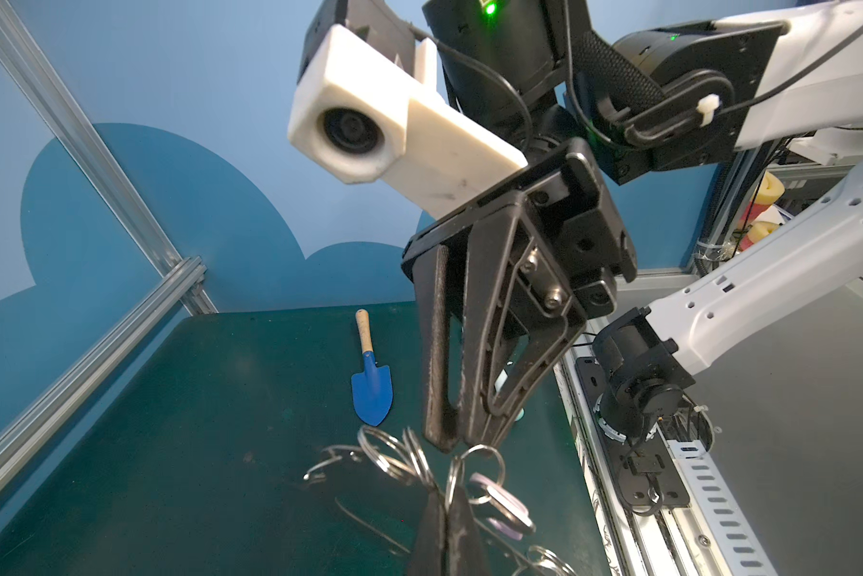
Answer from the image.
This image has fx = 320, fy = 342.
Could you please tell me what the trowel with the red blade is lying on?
The blade is blue; it's on a dark green surface.
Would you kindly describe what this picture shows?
A black robotic gripper with a white camera housing hangs over a dark green work surface with shiny metal rings and a small hand tool, in front of blue panels and beside another white and black robot arm.
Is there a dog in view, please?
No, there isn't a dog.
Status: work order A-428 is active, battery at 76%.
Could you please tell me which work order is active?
The active work order is A-428.
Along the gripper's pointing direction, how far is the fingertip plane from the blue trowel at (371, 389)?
roughly 33.0 centimeters
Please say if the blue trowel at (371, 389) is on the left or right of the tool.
left
